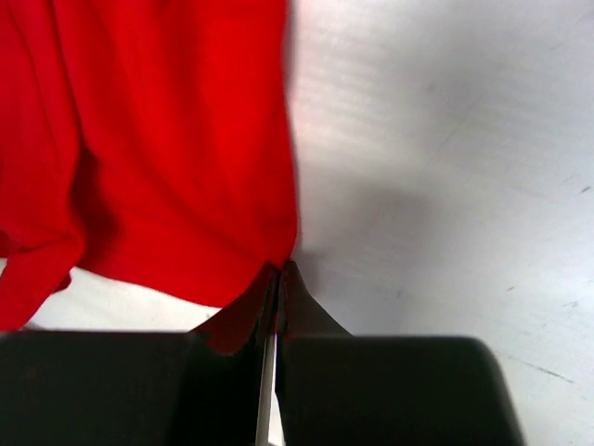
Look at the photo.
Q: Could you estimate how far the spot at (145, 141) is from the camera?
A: 135 mm
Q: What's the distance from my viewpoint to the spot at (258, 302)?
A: 97 mm
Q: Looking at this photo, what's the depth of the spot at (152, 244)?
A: 167 mm
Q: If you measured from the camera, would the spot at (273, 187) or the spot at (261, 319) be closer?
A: the spot at (261, 319)
